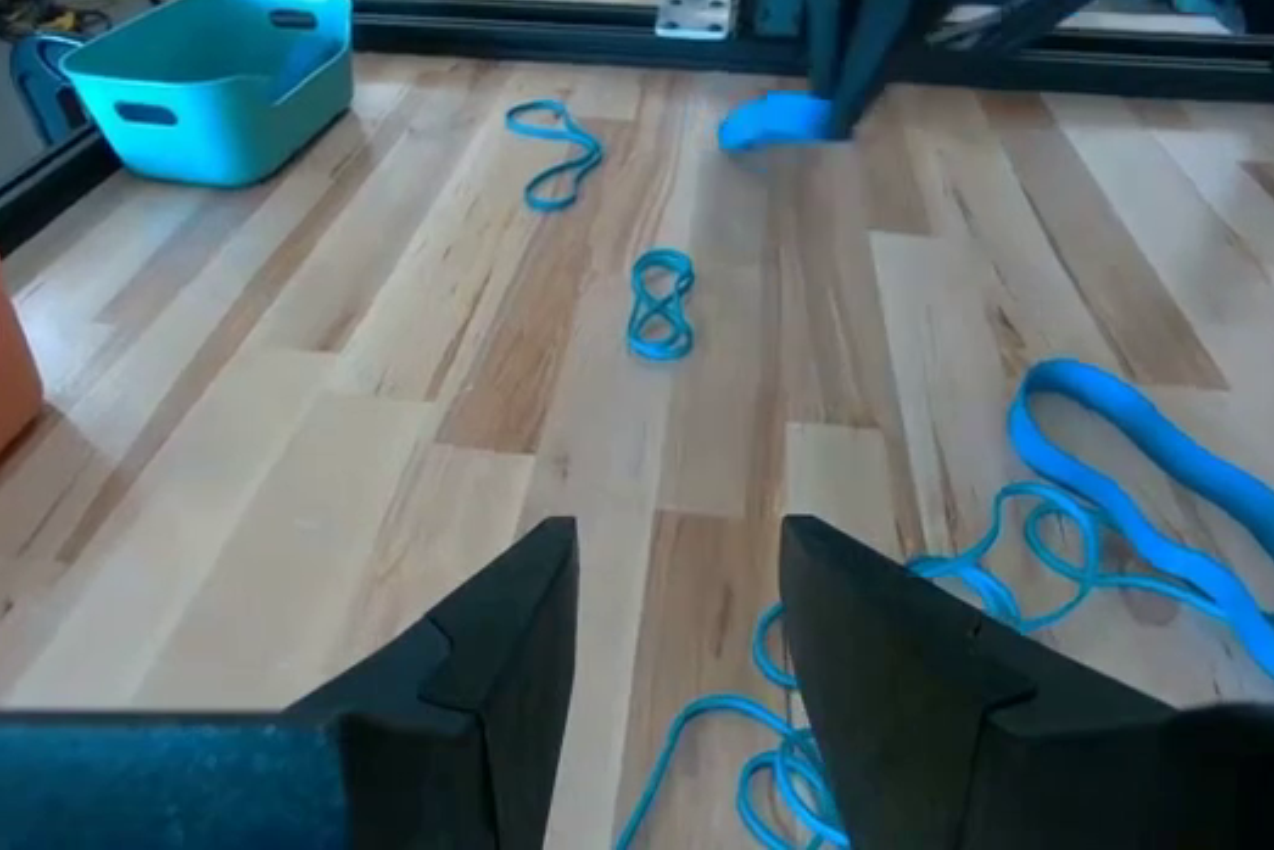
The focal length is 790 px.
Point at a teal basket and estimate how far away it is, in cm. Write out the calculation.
Location: (218, 93)
Endpoints: (74, 86), (349, 86)
Apparent size = 349 - 74 = 275 px
Physical size ≈ 14.1 cm
Depth = focal length × physical size / apparent size = 790 × 14.1 / 275 = 40.5 cm
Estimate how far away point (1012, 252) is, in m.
0.38
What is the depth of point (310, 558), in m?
0.25
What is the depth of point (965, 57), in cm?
51.8
